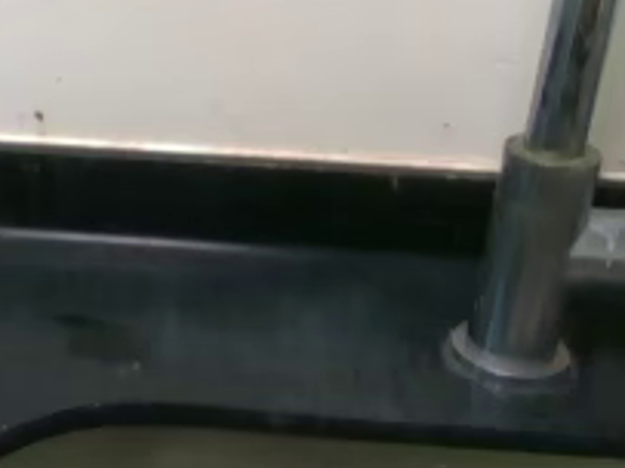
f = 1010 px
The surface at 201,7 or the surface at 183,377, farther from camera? The surface at 201,7.
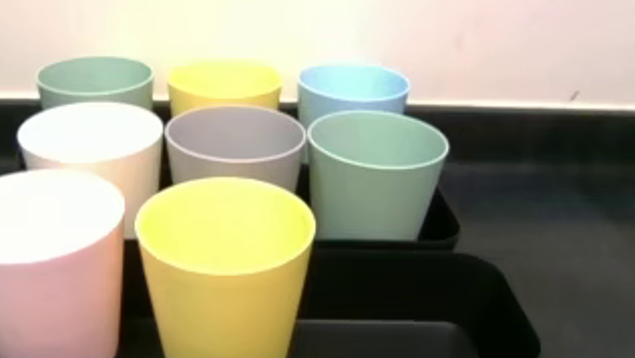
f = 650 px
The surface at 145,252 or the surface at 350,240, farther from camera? The surface at 350,240.
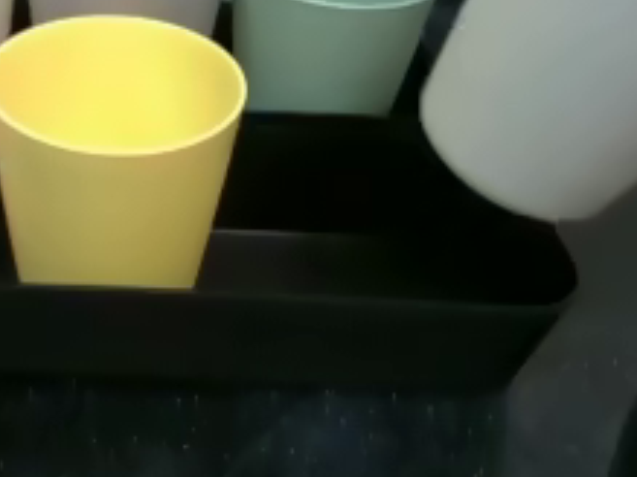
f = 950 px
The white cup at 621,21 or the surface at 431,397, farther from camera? The surface at 431,397.
